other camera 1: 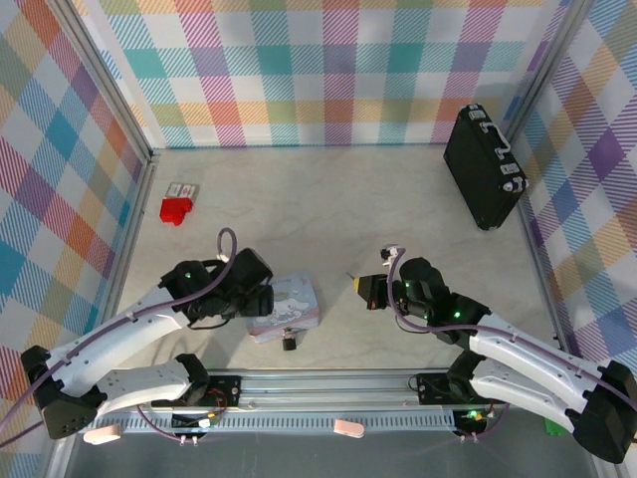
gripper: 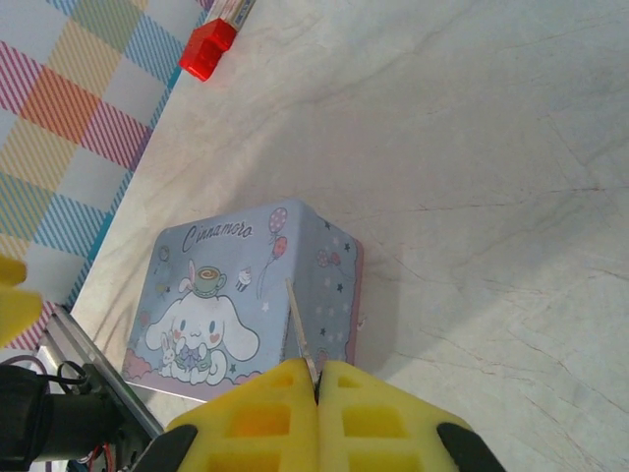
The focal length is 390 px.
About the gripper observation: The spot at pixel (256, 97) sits 0.468 m from the camera.
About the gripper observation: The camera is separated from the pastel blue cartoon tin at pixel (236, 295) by 0.248 m.
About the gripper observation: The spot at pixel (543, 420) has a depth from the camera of 0.187 m.
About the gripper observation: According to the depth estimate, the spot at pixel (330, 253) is 0.254 m from the camera.
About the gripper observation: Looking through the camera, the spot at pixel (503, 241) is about 0.228 m away.
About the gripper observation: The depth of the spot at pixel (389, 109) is 0.323 m.
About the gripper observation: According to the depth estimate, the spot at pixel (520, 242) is 0.222 m from the camera.
